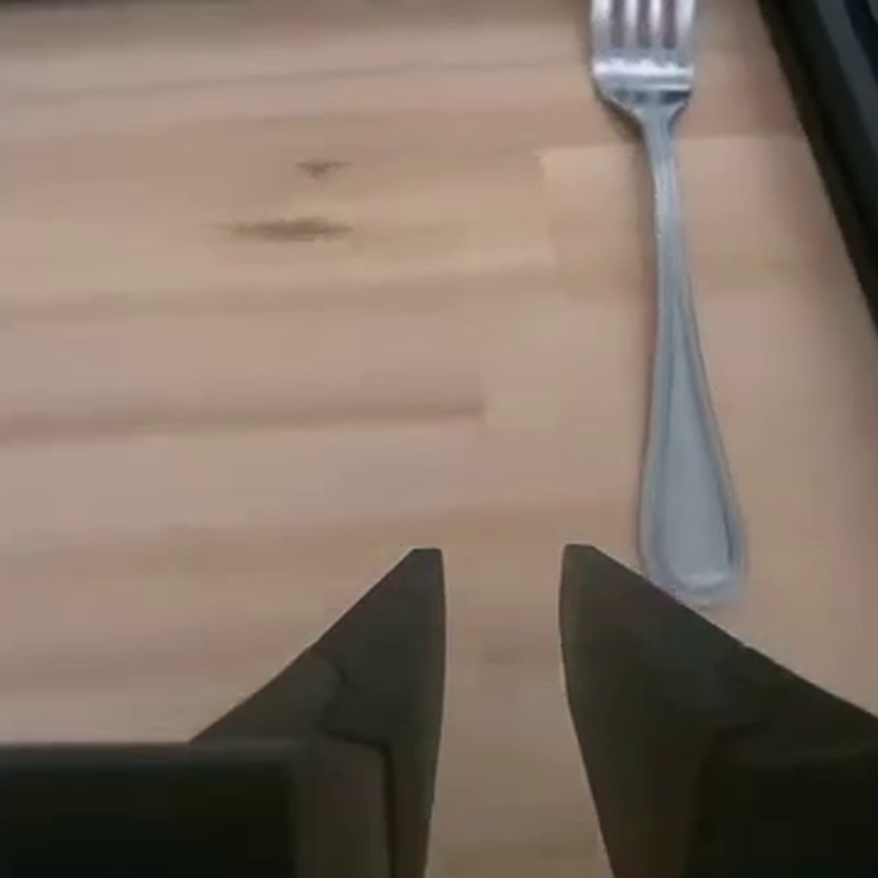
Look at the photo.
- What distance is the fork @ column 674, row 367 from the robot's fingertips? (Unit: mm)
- approx. 88 mm
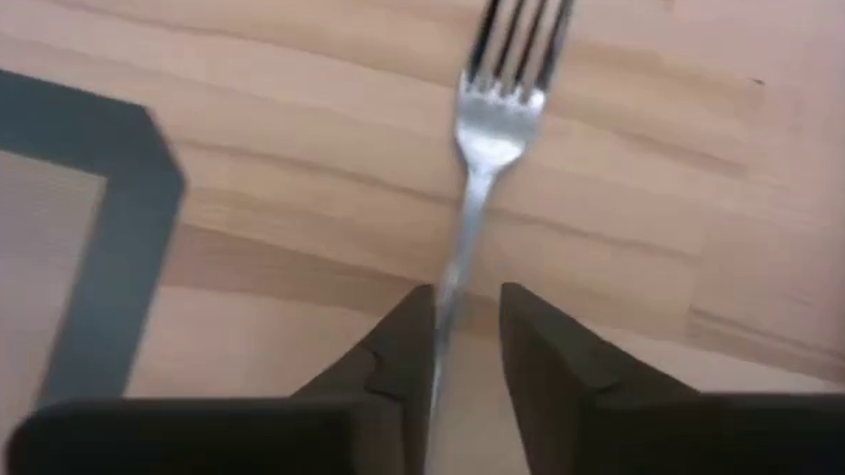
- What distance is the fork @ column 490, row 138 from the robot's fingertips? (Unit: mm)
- approx. 62 mm
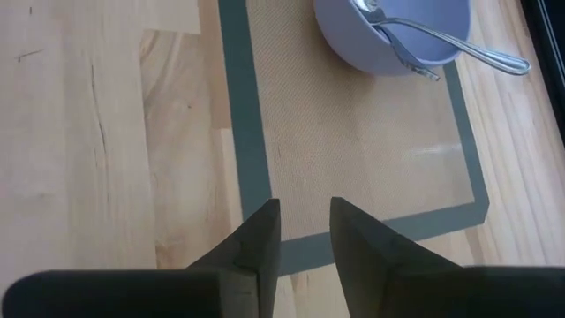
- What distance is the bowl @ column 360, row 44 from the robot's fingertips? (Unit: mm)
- approx. 160 mm
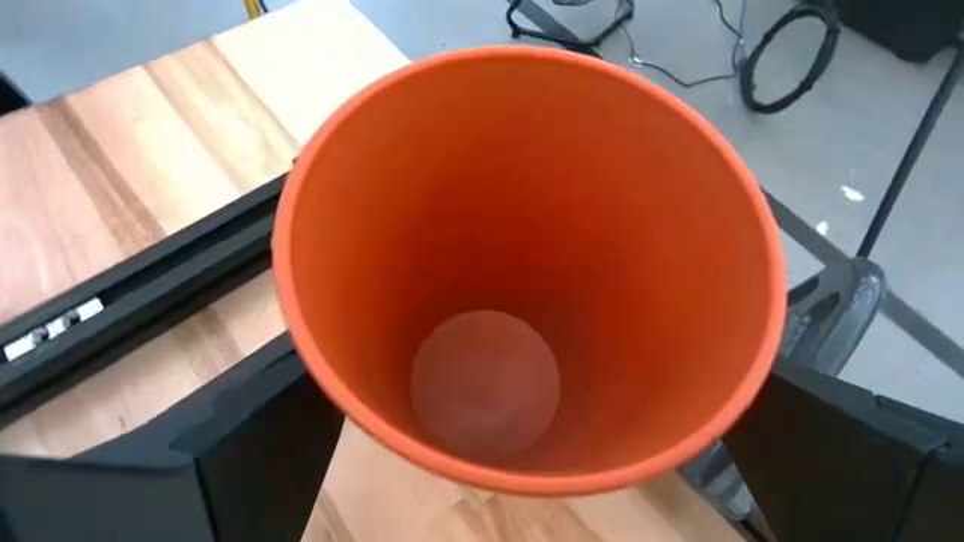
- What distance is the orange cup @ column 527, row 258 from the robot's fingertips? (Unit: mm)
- approx. 34 mm
